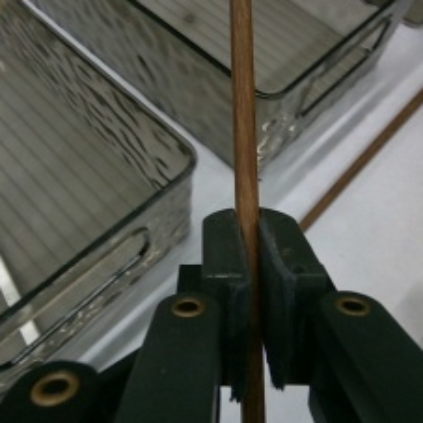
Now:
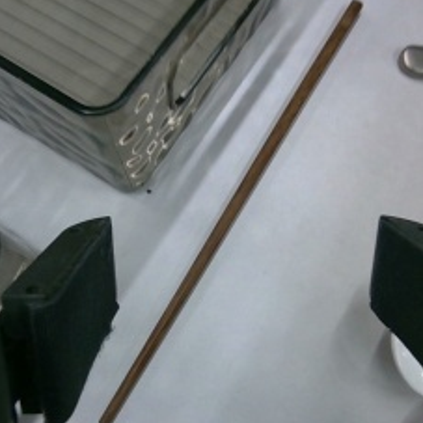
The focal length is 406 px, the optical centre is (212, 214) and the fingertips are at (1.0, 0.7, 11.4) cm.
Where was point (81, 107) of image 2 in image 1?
[254, 90]
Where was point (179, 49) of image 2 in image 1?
[316, 75]
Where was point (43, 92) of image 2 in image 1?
[232, 79]
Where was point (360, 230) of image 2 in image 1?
[421, 241]
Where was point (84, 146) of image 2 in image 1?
[233, 128]
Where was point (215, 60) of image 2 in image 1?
[327, 94]
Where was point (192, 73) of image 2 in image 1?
[312, 98]
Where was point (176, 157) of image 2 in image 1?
[283, 160]
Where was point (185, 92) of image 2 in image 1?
[306, 109]
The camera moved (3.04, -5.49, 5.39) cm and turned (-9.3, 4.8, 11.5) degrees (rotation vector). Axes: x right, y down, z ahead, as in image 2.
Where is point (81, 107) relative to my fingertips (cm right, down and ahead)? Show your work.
Same point in image 1: (254, 90)
Lens distortion: small
With the camera's turn undone = (254, 90) rotated by (9.3, -4.8, -11.5) degrees = (188, 11)
Shift in x = 188 - 81 = 107 px
Pixels from centre = 188 - 212 = -24 px
Depth = (focal length * move right - pixels from centre * move ahead) / shift = (406 * 3.04 - (-24) * 5.39) / 107 = (1234.24 - (-129.36)) / 107 = 1363.6 / 107 = 12.7 cm
Right of the camera = (x - centre x) * depth / focal length = (81 - 212) * 12.7 / 406 = -4.1 cm
Down from the camera = (y - centre y) * depth / focal length = (107 - 214) * 12.7 / 406 = -3.3 cm
Offset = (right, down, depth) - fingertips = (-4.1, -3.3, 12.7) - (1.0, 0.7, 11.4) = (-5.1, -4.0, 1.3) cm
Would closing now pinch that exact spot? no
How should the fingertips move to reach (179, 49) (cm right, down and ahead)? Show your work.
Same point in image 1: (316, 75)
Lens distortion: small
With the camera's turn undone = (316, 75) rotated by (9.3, -4.8, -11.5) degrees = (249, -17)
Shift in x = 249 - 179 = 70 px
Pixels from centre = 249 - 212 = 37 px
Depth = (focal length * move right - pixels from centre * move ahead) / shift = (406 * 3.04 - 37 * 5.39) / 70 = (1234.24 - 199.43) / 70 = 1034.81 / 70 = 14.8 cm
Right of the camera = (x - centre x) * depth / focal length = (179 - 212) * 14.8 / 406 = -1.2 cm
Down from the camera = (y - centre y) * depth / focal length = (49 - 214) * 14.8 / 406 = -6.0 cm
Offset = (right, down, depth) - fingertips = (-1.2, -6.0, 14.8) - (1.0, 0.7, 11.4) = (-2.2, -6.7, 3.4) cm
Would closing now pinch that exact spot? no
